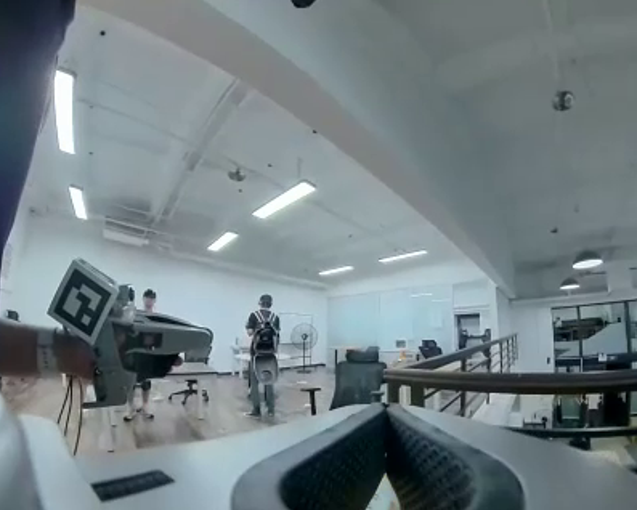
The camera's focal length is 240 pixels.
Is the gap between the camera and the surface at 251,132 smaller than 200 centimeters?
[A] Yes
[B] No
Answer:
B
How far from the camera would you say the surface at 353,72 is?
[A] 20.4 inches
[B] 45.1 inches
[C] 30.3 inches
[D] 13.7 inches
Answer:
B
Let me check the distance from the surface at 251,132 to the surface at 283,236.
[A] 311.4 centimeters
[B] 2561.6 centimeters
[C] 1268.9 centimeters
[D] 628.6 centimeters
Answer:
A
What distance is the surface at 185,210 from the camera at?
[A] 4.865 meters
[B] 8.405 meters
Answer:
A
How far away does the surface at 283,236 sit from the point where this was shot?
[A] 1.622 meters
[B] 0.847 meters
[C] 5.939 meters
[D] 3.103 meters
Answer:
C
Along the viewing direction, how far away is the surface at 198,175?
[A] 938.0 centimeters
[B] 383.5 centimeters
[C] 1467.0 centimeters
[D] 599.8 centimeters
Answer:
B
